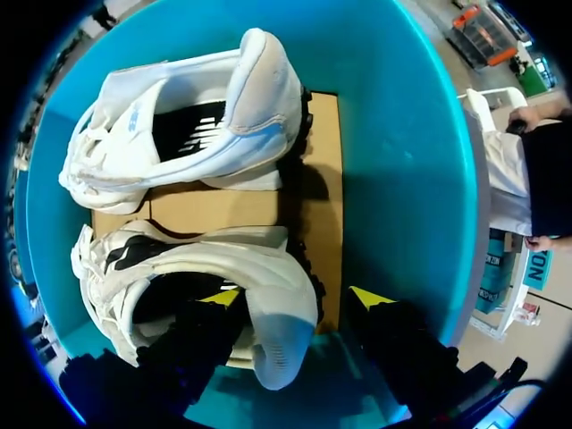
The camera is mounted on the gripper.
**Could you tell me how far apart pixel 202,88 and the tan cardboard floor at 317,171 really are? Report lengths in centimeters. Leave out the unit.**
12.7

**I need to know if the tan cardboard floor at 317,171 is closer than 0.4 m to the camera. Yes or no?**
Yes

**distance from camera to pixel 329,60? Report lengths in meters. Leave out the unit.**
0.117

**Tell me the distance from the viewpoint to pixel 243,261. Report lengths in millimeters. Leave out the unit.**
88

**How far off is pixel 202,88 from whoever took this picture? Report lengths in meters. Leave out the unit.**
0.103

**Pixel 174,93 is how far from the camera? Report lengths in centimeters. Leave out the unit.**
9.6

